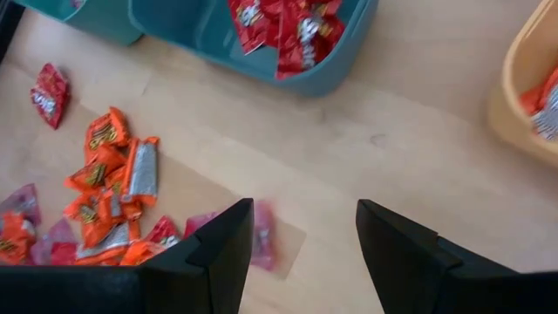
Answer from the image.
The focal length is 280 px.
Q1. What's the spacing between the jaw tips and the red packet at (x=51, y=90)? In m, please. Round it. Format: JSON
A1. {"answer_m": 0.43}

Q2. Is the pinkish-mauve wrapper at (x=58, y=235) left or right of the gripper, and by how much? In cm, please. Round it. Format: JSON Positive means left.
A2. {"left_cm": 29}

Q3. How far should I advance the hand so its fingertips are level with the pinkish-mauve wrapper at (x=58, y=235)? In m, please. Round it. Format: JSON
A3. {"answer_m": 0.20}

